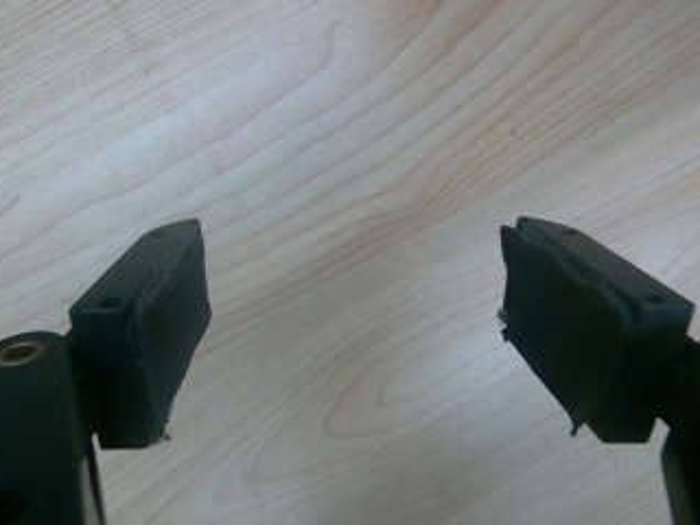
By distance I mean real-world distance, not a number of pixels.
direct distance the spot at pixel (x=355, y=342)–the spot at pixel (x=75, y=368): 0.110 m
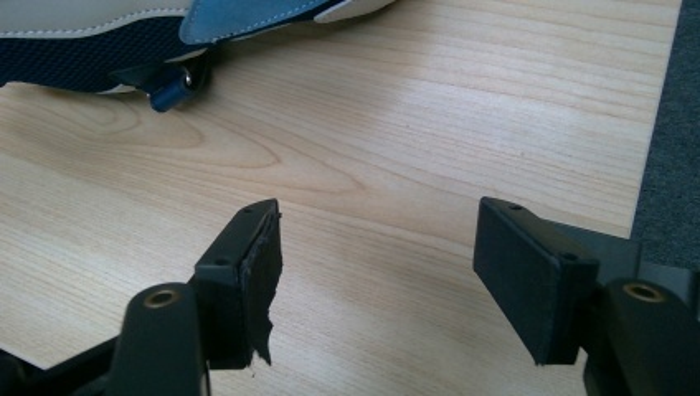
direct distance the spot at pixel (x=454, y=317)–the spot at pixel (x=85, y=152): 0.187 m
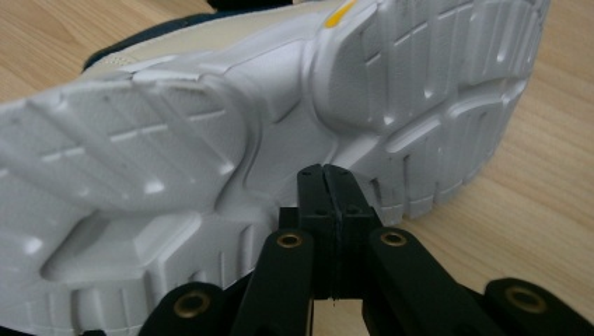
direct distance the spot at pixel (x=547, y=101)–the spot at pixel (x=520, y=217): 0.066 m
